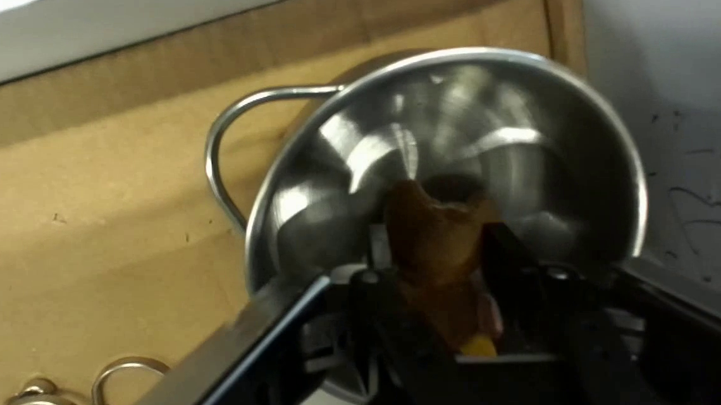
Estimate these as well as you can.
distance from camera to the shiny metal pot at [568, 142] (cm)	15
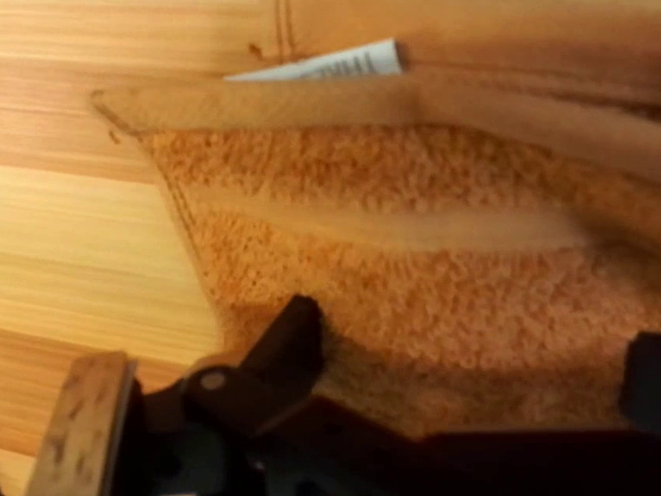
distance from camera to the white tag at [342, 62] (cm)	13
